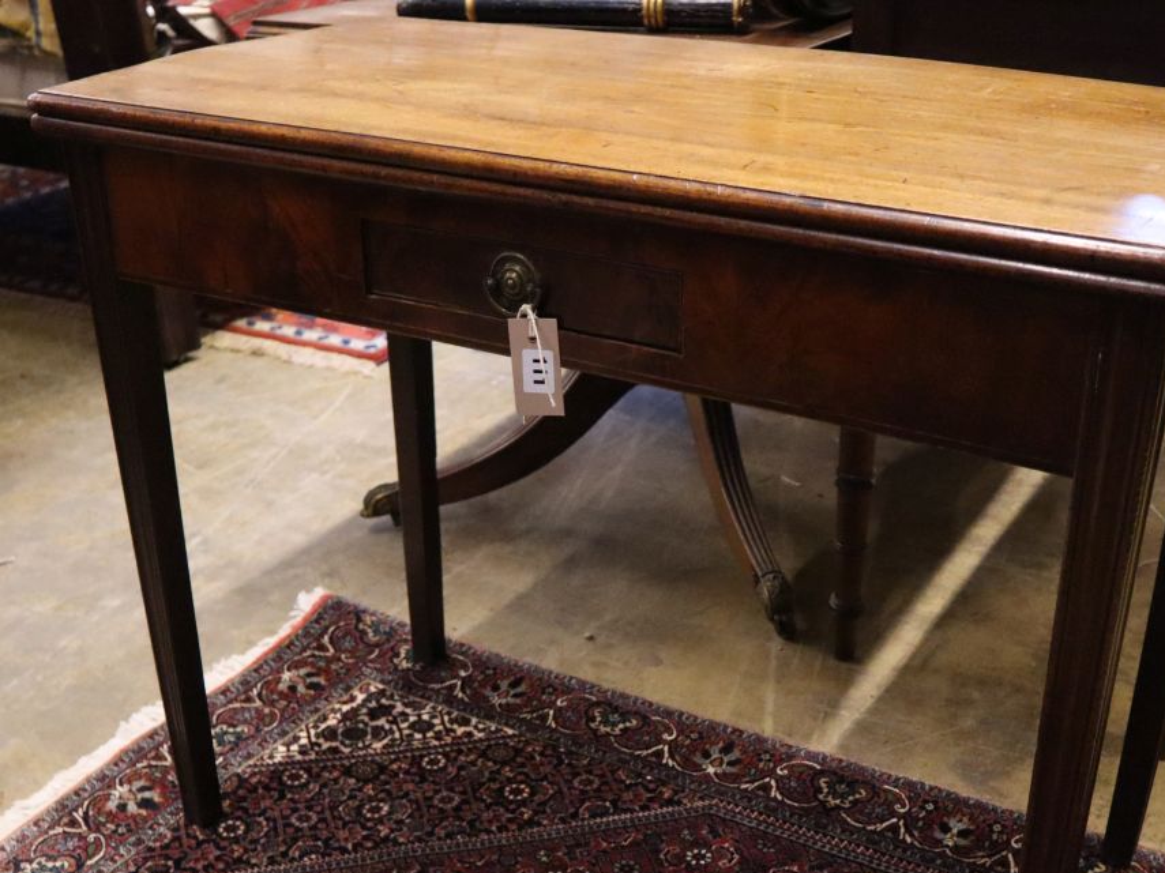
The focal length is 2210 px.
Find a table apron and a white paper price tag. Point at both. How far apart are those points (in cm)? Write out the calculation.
Table apron: pixel (634, 301), depth: about 156.9 cm
White paper price tag: pixel (536, 364), depth: about 160.9 cm
Offset across the image: about 8.3 cm
Depth offset = 160.9 - 156.9 = 4.0 cm
Total distance = sqrt(offset across the image^2 + depth offset^2) = sqrt(8.3^2 + 4.0^2) = 9.2 cm
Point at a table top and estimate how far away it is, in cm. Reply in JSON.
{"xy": [747, 132], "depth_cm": 161.4}
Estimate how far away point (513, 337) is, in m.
1.608
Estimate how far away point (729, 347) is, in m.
1.549
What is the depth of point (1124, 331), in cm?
140.9
